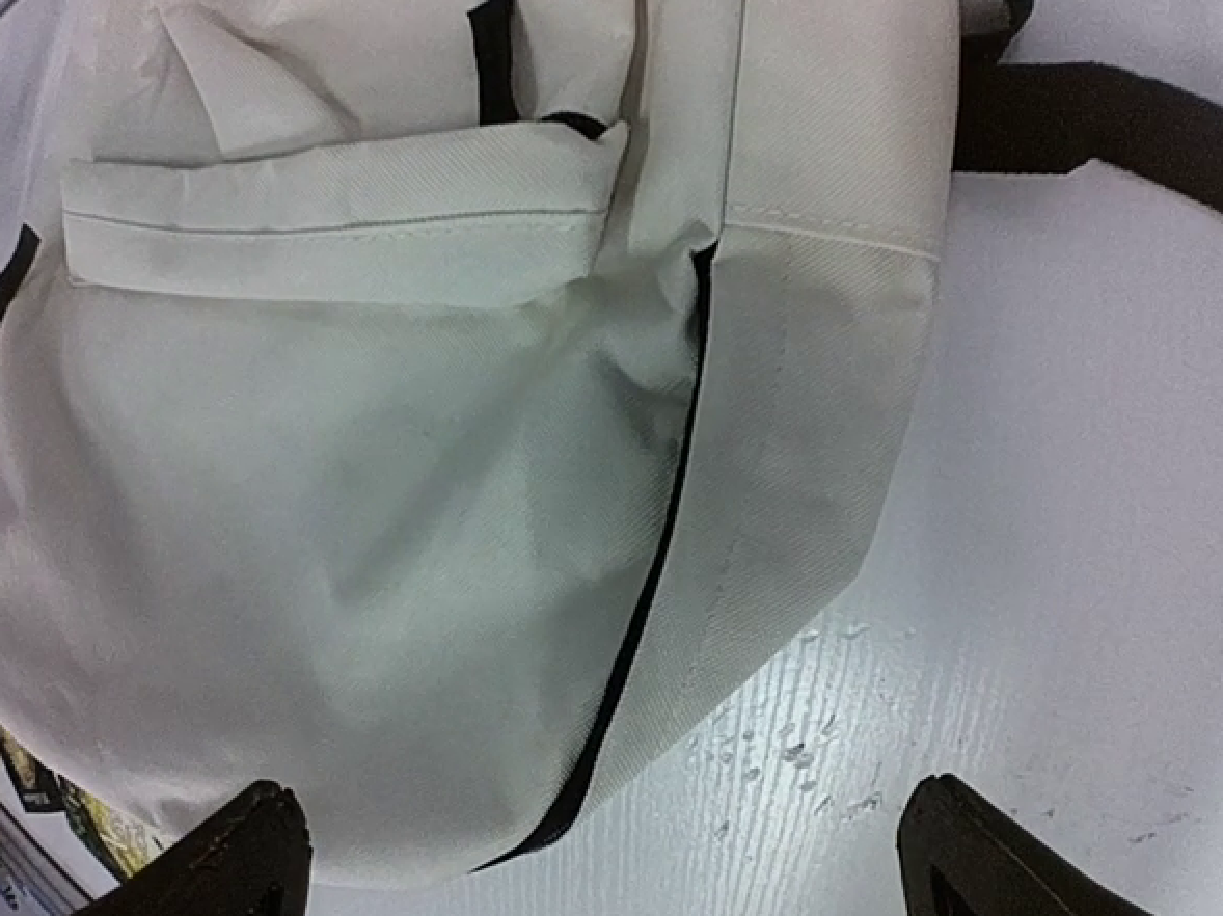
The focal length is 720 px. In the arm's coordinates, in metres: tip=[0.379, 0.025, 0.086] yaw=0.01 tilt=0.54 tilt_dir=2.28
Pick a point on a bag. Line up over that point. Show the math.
Bag: pixel (439, 403)
Where the gripper would land: (711, 701)
Offset right in the picture ~ -0.068 m
Offset up in the picture ~ 0.062 m
Picture right, in the arm's axes = (cos(yaw), sin(yaw)) = (cos(0.01), sin(0.01)) = (1.000, 0.010)
Picture up, in the arm's axes = (-sin(yaw), cos(yaw)) = (-0.010, 1.000)
Move = offset right * picture right + offset up * picture up = -0.068 * (1.000, 0.010) + 0.062 * (-0.010, 1.000) = (-0.069, 0.061) m
Goal = tip + move = (0.379, 0.025) + (-0.069, 0.061) = (0.310, 0.086) m
Length of the move = sqrt((-0.069)**2 + 0.061**2) = 0.092 m
Already lined up (within 0.02 m)? 0.092 >= 0.02, so no
